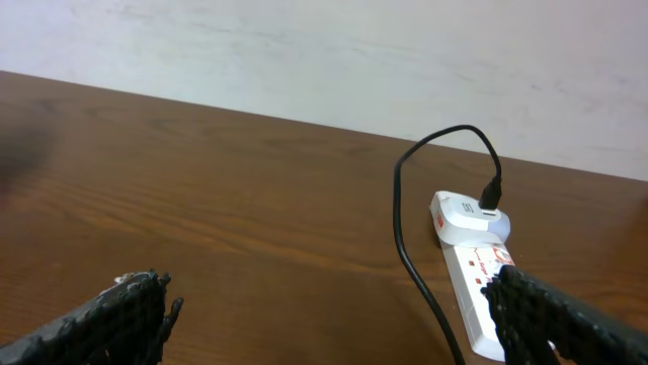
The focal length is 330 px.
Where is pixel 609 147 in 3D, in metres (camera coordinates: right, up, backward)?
(0.514, 0.060, -0.581)

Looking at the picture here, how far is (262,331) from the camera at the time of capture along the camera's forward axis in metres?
0.258

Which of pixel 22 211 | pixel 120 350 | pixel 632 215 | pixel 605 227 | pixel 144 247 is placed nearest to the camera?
pixel 120 350

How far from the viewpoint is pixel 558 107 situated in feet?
1.829

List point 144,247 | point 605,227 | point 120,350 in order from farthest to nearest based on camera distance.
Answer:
point 605,227 > point 144,247 > point 120,350

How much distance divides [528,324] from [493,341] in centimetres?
21.3

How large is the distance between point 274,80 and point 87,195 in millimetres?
345

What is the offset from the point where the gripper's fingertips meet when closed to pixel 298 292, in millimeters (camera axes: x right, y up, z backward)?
(-20, -64, -198)

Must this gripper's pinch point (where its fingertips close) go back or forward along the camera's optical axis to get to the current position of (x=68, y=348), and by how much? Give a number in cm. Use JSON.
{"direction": "back", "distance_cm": 3.2}

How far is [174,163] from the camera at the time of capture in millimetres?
449

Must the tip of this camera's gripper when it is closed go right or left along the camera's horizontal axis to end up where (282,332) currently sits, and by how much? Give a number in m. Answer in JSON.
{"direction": "left", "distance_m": 0.030}

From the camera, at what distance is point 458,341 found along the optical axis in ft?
0.878

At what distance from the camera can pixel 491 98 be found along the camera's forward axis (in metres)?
0.564

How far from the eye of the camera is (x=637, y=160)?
23.03 inches

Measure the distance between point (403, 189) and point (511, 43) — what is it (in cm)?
30.1

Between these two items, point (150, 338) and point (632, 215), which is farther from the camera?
point (632, 215)

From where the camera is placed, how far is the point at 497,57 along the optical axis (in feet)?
1.733

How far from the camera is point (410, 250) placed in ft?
1.159

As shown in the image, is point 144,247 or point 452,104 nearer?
point 144,247

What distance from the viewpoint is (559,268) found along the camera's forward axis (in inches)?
14.28

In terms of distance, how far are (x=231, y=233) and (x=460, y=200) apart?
0.805ft

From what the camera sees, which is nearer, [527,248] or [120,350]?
[120,350]

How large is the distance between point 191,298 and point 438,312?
0.212m

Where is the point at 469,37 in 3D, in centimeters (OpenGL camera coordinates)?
(23.6, 22.9, -51.8)

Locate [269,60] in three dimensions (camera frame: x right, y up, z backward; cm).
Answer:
(-8.9, 21.0, -57.1)

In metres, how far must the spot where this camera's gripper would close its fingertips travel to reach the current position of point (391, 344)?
0.198

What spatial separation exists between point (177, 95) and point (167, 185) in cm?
28.3
